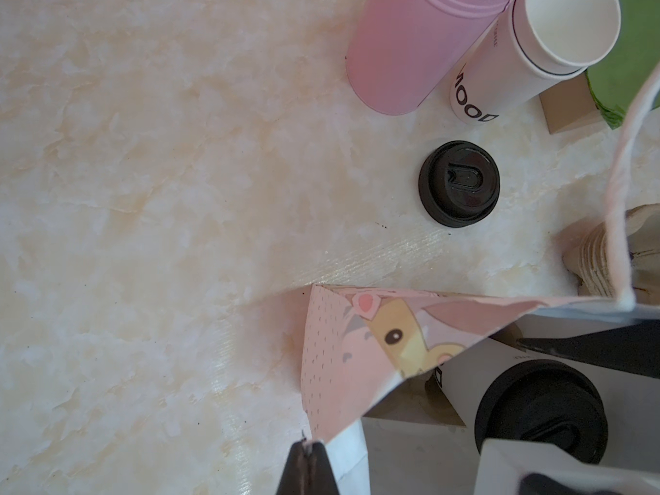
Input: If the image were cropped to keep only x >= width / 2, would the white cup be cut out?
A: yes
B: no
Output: B: no
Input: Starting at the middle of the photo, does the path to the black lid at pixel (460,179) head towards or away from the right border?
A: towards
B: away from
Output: A: towards
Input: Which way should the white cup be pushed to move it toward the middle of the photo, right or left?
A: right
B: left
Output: B: left
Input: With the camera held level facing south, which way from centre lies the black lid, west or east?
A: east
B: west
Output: B: west
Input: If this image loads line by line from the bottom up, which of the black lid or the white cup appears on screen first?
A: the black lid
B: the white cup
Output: A: the black lid
